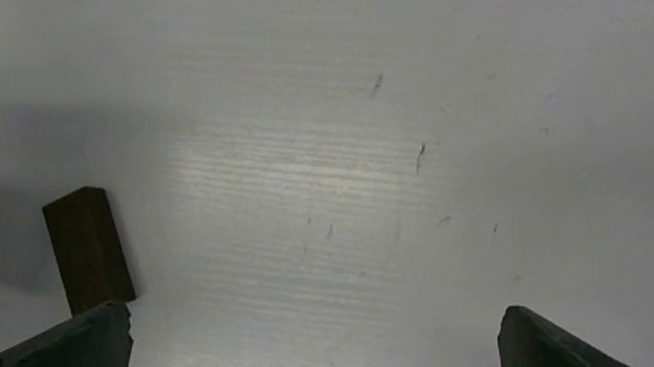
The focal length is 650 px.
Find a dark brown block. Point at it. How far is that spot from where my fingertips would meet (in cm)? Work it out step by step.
Where the fingertips would meet: pixel (312, 319), depth ≈ 14.9 cm
Dark brown block: pixel (86, 246), depth ≈ 31.2 cm
Forward = object depth - fingertip depth = 31.2 - 14.9 = 16.3 cm
Right of the fingertips ≈ -11.5 cm
Down from the fingertips ≈ -1.5 cm
Distance = sqrt(forward^2 + right^2 + down^2) = sqrt(16.3^2 + (-11.5)^2 + (-1.5)^2) = 20.0 cm
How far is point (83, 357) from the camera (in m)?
0.123
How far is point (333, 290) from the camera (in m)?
0.283
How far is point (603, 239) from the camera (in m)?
0.245
